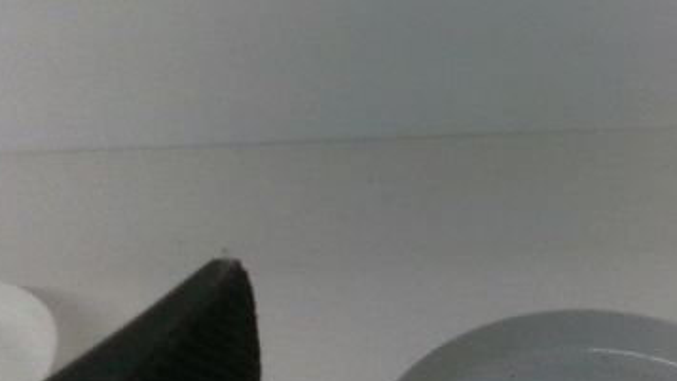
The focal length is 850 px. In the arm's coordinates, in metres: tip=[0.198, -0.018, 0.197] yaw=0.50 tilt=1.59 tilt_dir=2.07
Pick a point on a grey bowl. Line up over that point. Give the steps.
Grey bowl: pixel (586, 372)
Spot straight below the gripper: below the image
Gap right in the image ≈ 0.040 m
Gap up in the image ≈ 0.234 m
Image right, in the arm's axes = (cos(yaw), sin(yaw)) = (cos(0.50), sin(0.50)) = (0.878, 0.479)
Image up, in the arm's axes = (-sin(yaw), cos(yaw)) = (-0.479, 0.878)
Move = gap right × image right + gap up × image up = 0.040 × (0.878, 0.479) + 0.234 × (-0.479, 0.878) = (-0.077, 0.225) m
Target = tip + move = (0.198, -0.018) + (-0.077, 0.225) = (0.121, 0.207) m
Length of the move = √((-0.077)² + 0.225²) = 0.238 m
Lined up before moving (within 0.02 m)? 0.238 ≥ 0.02, so no
